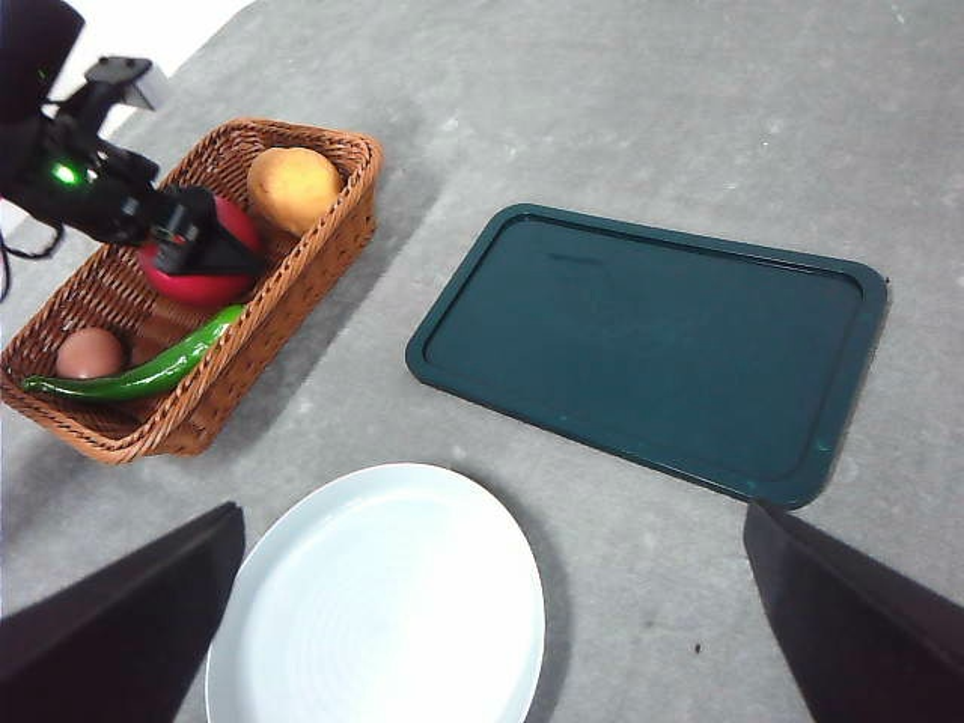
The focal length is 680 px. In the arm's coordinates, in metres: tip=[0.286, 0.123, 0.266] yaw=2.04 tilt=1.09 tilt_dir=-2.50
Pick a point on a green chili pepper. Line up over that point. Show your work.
Green chili pepper: at (143, 372)
Where the gripper would land: below the image
Offset right in the image ≈ -0.311 m
Offset up in the image ≈ 0.238 m
Image right, in the arm's axes = (cos(yaw), sin(yaw)) = (cos(2.04), sin(2.04)) = (-0.452, 0.892)
Image up, in the arm's axes = (-sin(yaw), cos(yaw)) = (-0.892, -0.452)
Move = offset right × image right + offset up × image up = -0.311 × (-0.452, 0.892) + 0.238 × (-0.892, -0.452) = (-0.072, -0.385) m
Target = tip + move = (0.286, 0.123) + (-0.072, -0.385) = (0.214, -0.262) m
Length of the move = √((-0.072)² + (-0.385)²) = 0.392 m
Lined up before the move (within 0.02 m)? 0.392 ≥ 0.02, so no
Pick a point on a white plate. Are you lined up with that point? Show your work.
White plate: at (378, 604)
Where the gripper would land: below the image
Offset right in the image ≈ -0.139 m
Offset up in the image ≈ 0.077 m
Image right, in the arm's axes = (cos(yaw), sin(yaw)) = (cos(2.04), sin(2.04)) = (-0.452, 0.892)
Image up, in the arm's axes = (-sin(yaw), cos(yaw)) = (-0.892, -0.452)
Move = offset right × image right + offset up × image up = -0.139 × (-0.452, 0.892) + 0.077 × (-0.892, -0.452) = (-0.006, -0.159) m
Target = tip + move = (0.286, 0.123) + (-0.006, -0.159) = (0.280, -0.036) m
Length of the move = √((-0.006)² + (-0.159)²) = 0.159 m
Lined up (within 0.02 m)? 0.159 ≥ 0.02, so no
